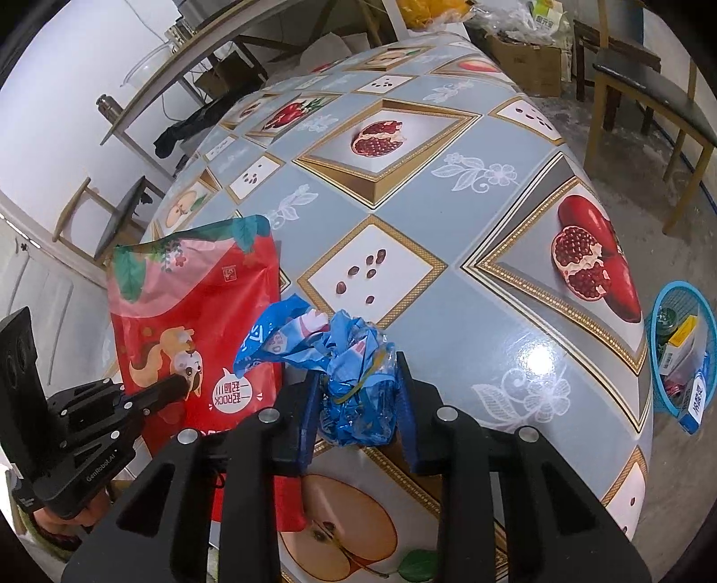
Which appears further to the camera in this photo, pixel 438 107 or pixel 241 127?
pixel 241 127

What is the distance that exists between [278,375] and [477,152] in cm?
20.1

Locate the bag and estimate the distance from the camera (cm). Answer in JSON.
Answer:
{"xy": [193, 305], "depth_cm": 17.0}

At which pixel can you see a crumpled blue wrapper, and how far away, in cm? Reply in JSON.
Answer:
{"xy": [354, 386], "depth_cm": 9.8}

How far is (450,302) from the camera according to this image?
134 millimetres

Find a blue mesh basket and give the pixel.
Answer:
(659, 332)

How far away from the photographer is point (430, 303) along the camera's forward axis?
0.138m

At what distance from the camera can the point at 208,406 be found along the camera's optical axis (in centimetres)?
15.5

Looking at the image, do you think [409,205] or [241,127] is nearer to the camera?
[409,205]

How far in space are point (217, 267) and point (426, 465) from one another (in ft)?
0.556

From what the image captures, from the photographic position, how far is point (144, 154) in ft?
2.682

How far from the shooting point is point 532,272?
0.119 meters

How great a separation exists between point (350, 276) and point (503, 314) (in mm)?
90

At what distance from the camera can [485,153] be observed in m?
0.165

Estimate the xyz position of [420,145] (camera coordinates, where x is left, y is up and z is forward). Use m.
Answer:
(-0.053, 0.123, 0.196)

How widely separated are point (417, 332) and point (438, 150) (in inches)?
5.66

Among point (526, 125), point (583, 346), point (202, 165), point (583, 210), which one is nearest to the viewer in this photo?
point (583, 346)

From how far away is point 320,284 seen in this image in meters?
0.172

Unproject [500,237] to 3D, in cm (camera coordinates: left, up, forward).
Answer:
(-8.0, 3.3, 13.5)

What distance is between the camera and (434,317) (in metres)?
0.134
